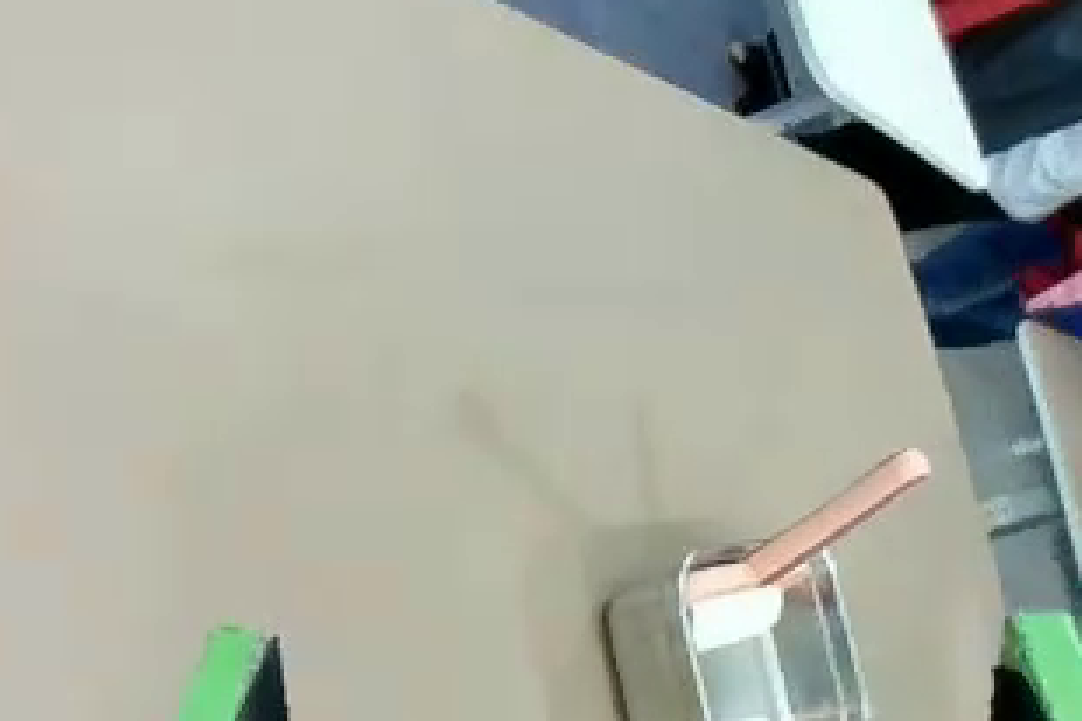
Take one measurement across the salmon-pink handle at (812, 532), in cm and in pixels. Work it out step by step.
Actual span ≈ 10.9 cm
Edges: (751, 573), (926, 457)
Apparent span = √((926 - 751)² + (573 - 457)²) = 210 px
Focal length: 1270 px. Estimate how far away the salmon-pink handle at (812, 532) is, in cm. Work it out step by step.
Depth = focal length · actual span / apparent span = 1270 · 10.9 / 210 = 65.9 cm
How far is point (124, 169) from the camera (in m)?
0.472
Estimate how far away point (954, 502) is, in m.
1.127
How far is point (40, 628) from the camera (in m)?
0.378
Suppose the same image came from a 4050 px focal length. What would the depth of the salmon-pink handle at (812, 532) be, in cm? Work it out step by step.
Depth = focal length · actual span / apparent span = 4050 · 10.9 / 210 = 210.2 cm
